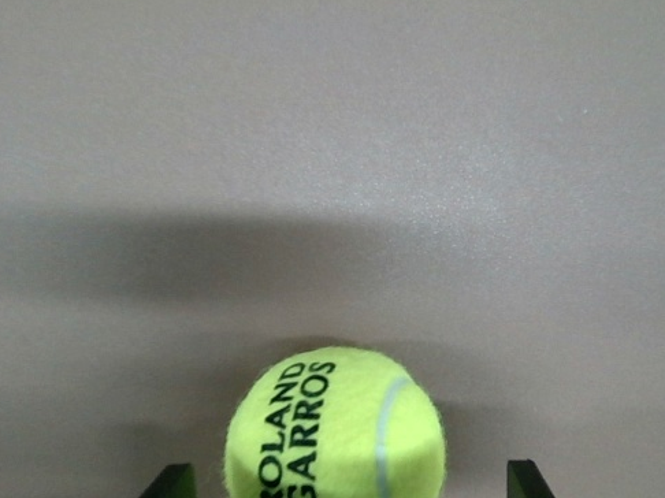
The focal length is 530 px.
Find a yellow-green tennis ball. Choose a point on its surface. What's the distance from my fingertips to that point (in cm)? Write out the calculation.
Where the fingertips would meet: at (352, 475), depth ≈ 16.4 cm
Yellow-green tennis ball: at (334, 464), depth ≈ 13.7 cm
Forward = object depth - fingertip depth = 13.7 - 16.4 = -2.7 cm
Right of the fingertips ≈ -0.3 cm
Down from the fingertips ≈ -1.3 cm
Total distance = sqrt(forward^2 + right^2 + down^2) = sqrt((-2.7)^2 + (-0.3)^2 + (-1.3)^2) = 3.0 cm
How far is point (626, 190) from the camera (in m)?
0.202
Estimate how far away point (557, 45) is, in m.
0.194
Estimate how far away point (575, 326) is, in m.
0.205
